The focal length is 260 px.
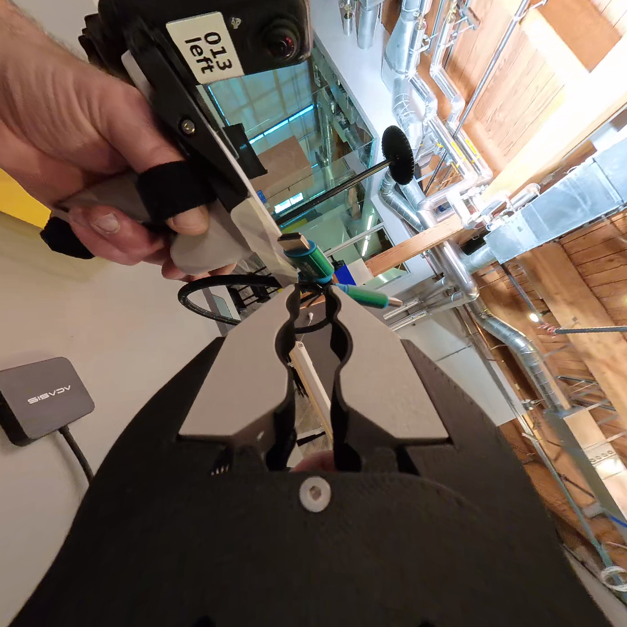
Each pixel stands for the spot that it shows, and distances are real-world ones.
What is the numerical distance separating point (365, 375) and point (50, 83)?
0.602 ft

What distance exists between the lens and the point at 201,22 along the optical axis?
0.138 meters

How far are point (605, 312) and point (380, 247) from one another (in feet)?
9.563

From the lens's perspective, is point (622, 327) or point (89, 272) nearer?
point (89, 272)

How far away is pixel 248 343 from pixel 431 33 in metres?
3.925

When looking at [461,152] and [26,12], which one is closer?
[26,12]

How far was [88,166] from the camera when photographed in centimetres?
13.8

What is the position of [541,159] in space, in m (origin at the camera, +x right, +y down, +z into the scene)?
(1.720, -1.159, 1.984)

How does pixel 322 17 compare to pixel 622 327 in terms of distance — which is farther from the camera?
pixel 322 17

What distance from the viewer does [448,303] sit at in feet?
11.944

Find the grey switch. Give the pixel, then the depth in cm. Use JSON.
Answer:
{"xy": [44, 397], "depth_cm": 22.1}

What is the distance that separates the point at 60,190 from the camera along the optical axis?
5.83 inches

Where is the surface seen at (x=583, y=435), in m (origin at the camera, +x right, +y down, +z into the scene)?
(2.836, 1.283, 2.760)

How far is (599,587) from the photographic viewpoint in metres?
4.627

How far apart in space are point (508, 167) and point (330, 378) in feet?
9.181

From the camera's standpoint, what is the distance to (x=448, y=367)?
4.560 m

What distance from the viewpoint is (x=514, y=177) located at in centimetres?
226.9

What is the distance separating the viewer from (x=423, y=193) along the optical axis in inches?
138.15
